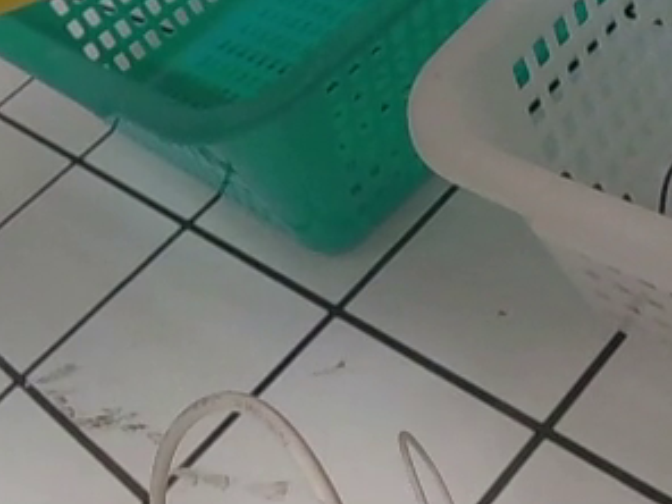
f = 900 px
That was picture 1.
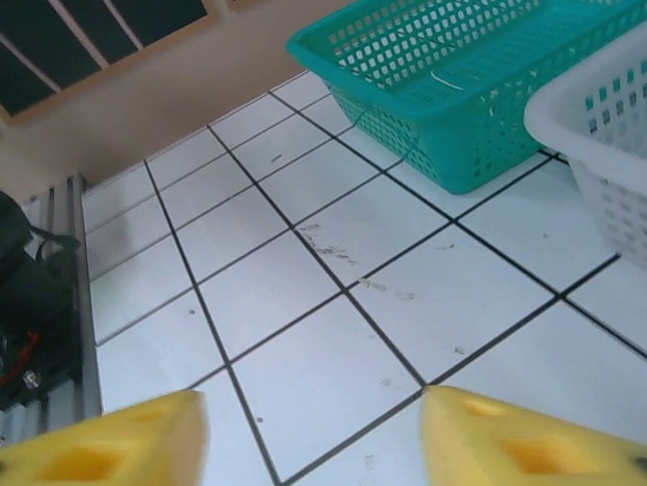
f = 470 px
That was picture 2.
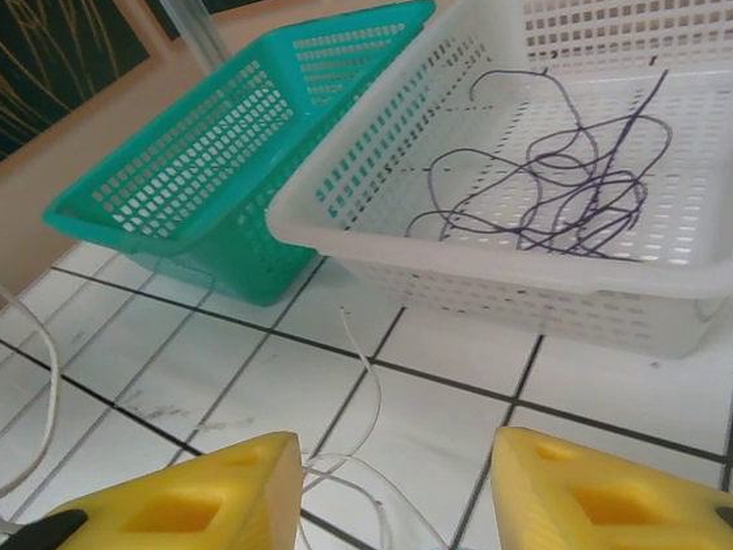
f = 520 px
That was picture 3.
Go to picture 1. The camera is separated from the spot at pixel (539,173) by 215 millimeters.
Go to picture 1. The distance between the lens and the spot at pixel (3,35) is 356 millimeters.
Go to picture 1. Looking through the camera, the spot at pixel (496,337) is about 318 millimeters away.
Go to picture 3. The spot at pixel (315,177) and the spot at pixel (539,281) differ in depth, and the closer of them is the spot at pixel (539,281).
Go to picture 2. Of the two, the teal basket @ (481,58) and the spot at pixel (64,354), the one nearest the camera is the spot at pixel (64,354).
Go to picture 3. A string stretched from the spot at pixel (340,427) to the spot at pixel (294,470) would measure 236 millimeters.
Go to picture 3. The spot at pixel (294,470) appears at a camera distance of 89 millimeters.
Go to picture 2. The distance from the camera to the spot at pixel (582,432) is 71 millimeters.
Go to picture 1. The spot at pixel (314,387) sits 329 millimeters from the camera.
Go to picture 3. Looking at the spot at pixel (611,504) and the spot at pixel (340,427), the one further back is the spot at pixel (340,427).
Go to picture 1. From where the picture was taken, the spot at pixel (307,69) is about 275 millimeters away.
